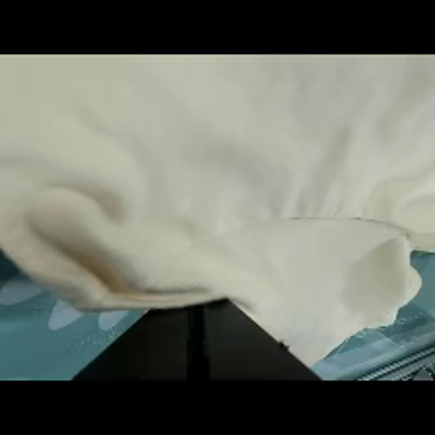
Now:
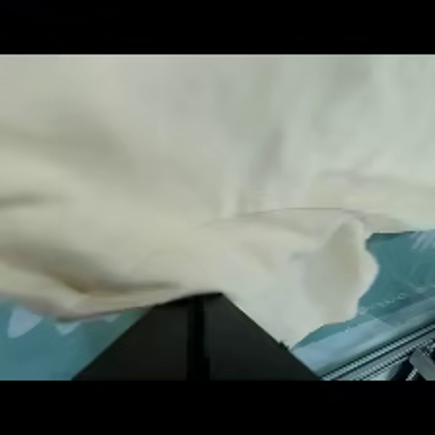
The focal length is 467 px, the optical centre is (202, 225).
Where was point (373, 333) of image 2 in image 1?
[388, 349]
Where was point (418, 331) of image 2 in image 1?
[425, 350]
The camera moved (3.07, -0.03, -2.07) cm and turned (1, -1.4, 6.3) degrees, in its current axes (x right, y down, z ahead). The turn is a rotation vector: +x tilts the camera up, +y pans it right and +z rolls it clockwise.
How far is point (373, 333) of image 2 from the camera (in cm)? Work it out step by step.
Match in image 1: (388, 349)
Lens distortion: small
Without the rotation = (388, 349) rotated by (-1, 1.4, -6.3) degrees = (415, 337)
Shift in x = 415 - 373 = 42 px
Pixels from centre = 415 - 202 = 213 px
Depth = (focal length · move right - pixels from centre · move ahead) / shift = (467 · 3.07 - 213 · (-2.07)) / 42 = (1433.69 - (-440.91)) / 42 = 1874.6 / 42 = 44.6 cm
